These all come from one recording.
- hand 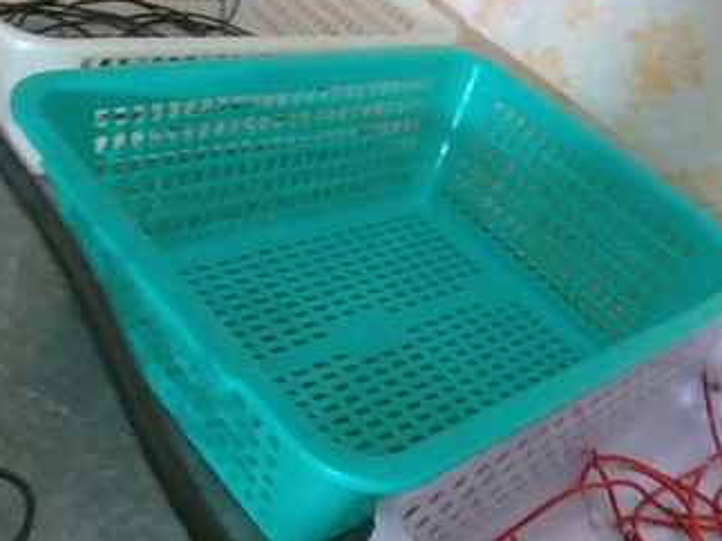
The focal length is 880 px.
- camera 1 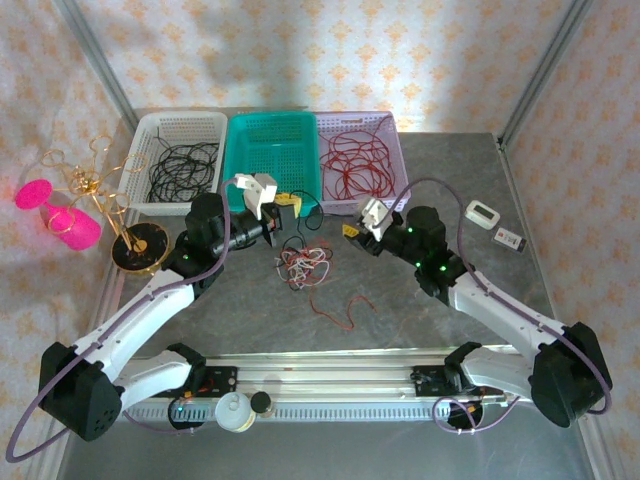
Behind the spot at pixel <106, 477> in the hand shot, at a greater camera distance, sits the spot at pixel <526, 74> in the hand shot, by 0.274 meters.
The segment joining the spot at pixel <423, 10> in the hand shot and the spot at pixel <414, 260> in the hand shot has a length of 0.201 meters.
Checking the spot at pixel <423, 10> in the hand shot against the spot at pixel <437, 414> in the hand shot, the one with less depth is the spot at pixel <437, 414> in the hand shot.
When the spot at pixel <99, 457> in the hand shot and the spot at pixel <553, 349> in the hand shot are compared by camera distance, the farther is the spot at pixel <553, 349> in the hand shot.
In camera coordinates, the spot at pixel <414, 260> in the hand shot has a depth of 0.576 meters.
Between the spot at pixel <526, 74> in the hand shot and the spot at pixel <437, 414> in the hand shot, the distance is 0.291 meters.
